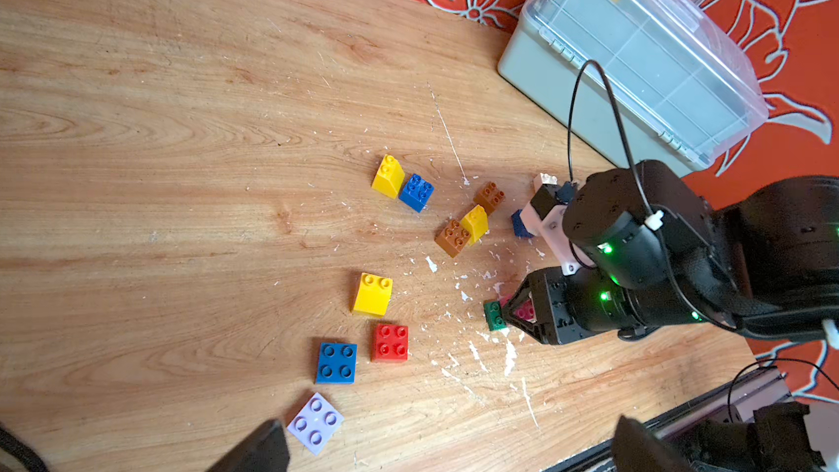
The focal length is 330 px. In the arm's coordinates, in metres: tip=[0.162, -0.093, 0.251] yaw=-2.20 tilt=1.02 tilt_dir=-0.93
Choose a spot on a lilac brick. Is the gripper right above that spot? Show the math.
Lilac brick: pixel (318, 419)
Spot straight below the gripper: (332, 433)
Gap right in the image ≈ -0.012 m
Gap up in the image ≈ 0.010 m
Image right, in the arm's axes = (cos(yaw), sin(yaw)) = (cos(-2.20), sin(-2.20)) = (-0.589, -0.808)
Image up, in the arm's axes = (-sin(yaw), cos(yaw)) = (0.808, -0.589)
Move = gap right × image right + gap up × image up = -0.012 × (-0.589, -0.808) + 0.010 × (0.808, -0.589) = (0.015, 0.004) m
Goal = tip + move = (0.162, -0.093) + (0.015, 0.004) = (0.177, -0.089) m
Length of the move = √(0.015² + 0.004²) = 0.016 m
Lined up (within 0.02 m)? 0.016 < 0.02, so yes
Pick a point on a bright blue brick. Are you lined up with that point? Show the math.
Bright blue brick: pixel (338, 355)
Spot straight below the gripper: (332, 433)
Gap right in the image ≈ -0.003 m
Gap up in the image ≈ 0.057 m
Image right, in the arm's axes = (cos(yaw), sin(yaw)) = (cos(-2.20), sin(-2.20)) = (-0.589, -0.808)
Image up, in the arm's axes = (-sin(yaw), cos(yaw)) = (0.808, -0.589)
Move = gap right × image right + gap up × image up = -0.003 × (-0.589, -0.808) + 0.057 × (0.808, -0.589) = (0.048, -0.031) m
Goal = tip + move = (0.162, -0.093) + (0.048, -0.031) = (0.210, -0.124) m
Length of the move = √(0.048² + (-0.031)²) = 0.057 m
Lined up (within 0.02 m)? 0.057 ≥ 0.02, so no
